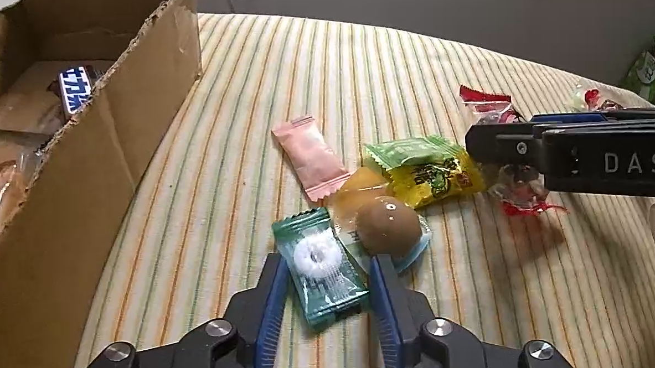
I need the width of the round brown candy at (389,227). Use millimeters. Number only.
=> 26
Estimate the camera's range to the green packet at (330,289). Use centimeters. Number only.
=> 11.8
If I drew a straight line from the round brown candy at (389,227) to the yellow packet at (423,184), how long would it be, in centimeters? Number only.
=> 3.5
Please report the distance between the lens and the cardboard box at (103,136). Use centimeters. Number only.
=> 9.8
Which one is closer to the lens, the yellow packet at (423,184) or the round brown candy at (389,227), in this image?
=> round brown candy
